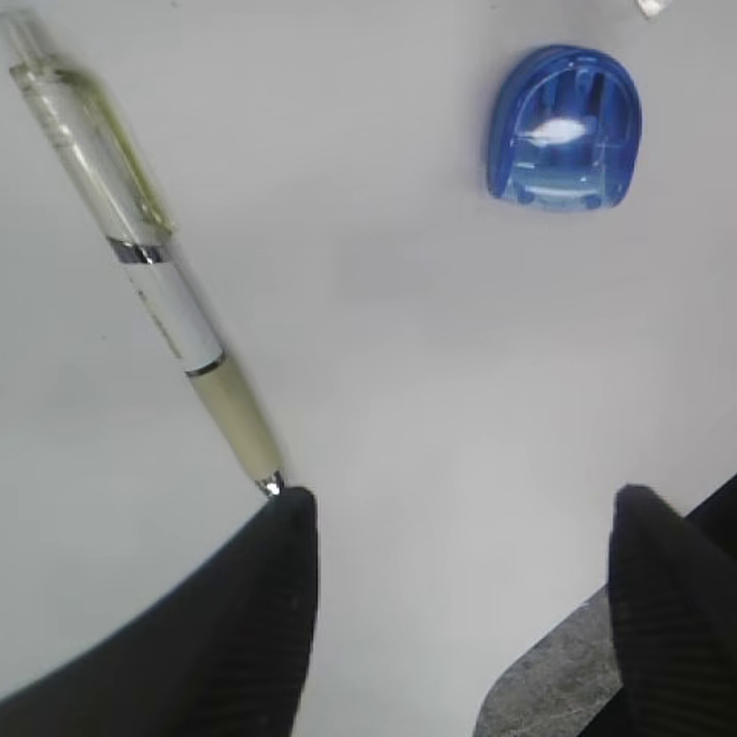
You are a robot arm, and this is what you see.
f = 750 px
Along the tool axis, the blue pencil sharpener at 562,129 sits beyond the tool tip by 9.1 cm.
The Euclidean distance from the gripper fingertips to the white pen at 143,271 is 12.0 cm.
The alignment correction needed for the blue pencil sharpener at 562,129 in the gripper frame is 2.4 cm right and 5.5 cm up.
